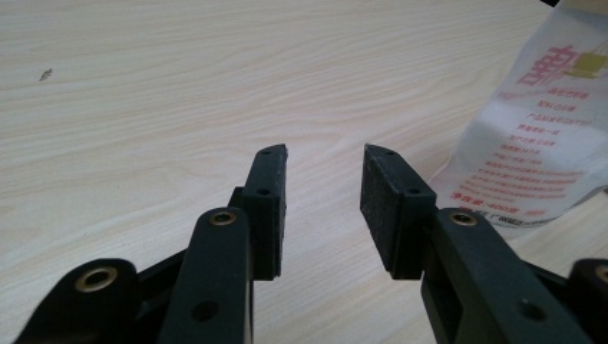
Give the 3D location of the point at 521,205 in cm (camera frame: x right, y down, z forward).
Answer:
(11.8, 1.8, 16.7)

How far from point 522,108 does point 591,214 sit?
0.177 m

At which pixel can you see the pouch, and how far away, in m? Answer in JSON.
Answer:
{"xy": [538, 156], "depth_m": 0.139}

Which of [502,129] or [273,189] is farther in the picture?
[502,129]

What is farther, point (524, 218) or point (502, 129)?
point (524, 218)

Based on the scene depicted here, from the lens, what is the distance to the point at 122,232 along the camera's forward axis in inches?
6.82

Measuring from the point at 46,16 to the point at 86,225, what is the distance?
0.239m

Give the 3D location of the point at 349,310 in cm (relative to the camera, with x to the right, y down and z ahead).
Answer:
(2.4, 7.3, 16.5)

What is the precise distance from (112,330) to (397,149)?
8.85 inches

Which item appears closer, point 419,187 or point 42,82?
point 419,187

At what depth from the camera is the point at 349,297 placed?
0.168m

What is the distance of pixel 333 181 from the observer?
0.216 m

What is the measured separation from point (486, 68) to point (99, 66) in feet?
1.270

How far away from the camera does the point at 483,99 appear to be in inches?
12.13

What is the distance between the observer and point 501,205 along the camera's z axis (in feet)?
0.554

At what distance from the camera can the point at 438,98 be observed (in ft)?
0.976

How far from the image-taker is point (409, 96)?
0.291 m

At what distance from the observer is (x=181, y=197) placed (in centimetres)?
19.2
